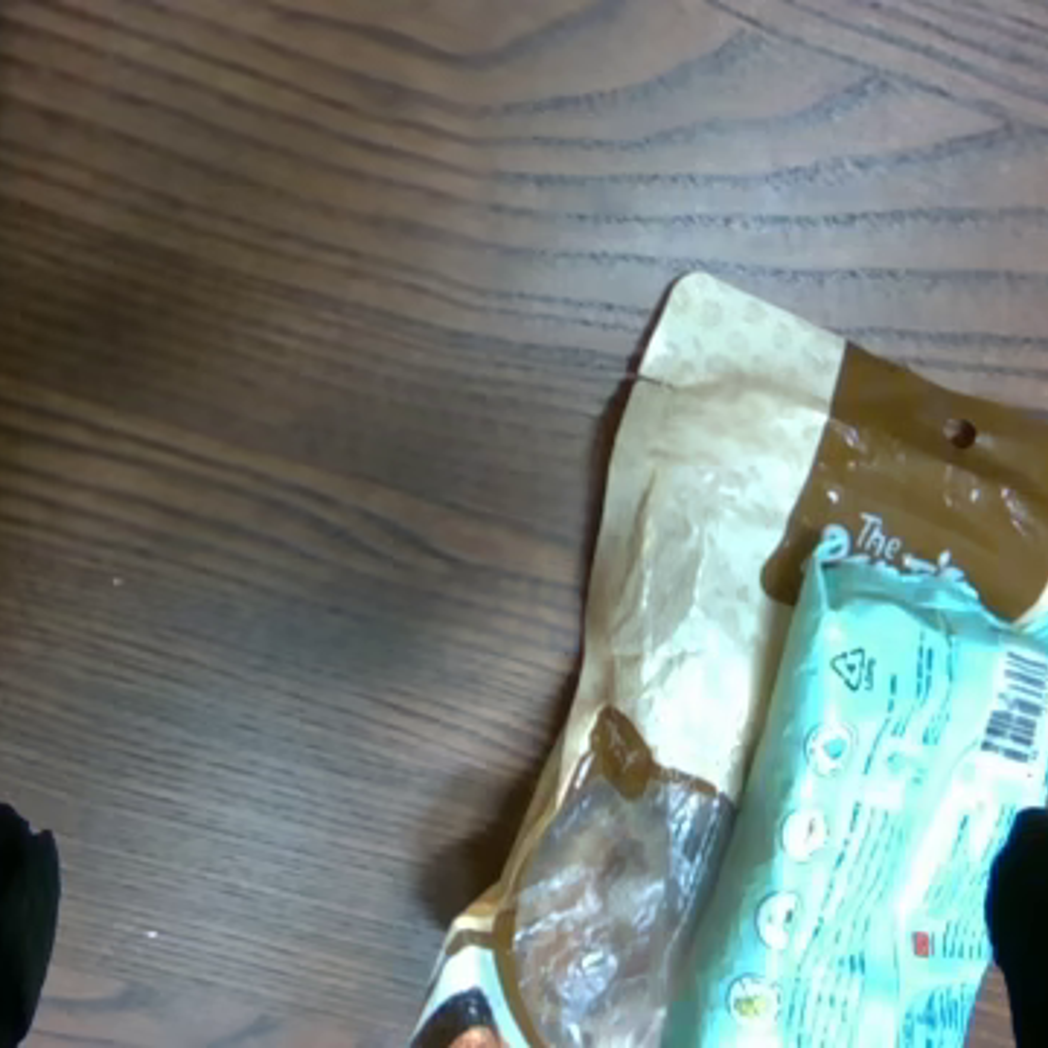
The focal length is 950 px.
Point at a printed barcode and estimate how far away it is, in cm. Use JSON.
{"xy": [1026, 682], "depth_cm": 21.4}
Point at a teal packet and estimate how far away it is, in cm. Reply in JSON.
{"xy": [930, 694], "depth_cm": 20.5}
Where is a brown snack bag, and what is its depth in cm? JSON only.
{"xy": [793, 446], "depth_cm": 21.4}
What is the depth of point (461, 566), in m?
0.238
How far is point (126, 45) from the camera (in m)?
0.204
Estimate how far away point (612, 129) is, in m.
0.211
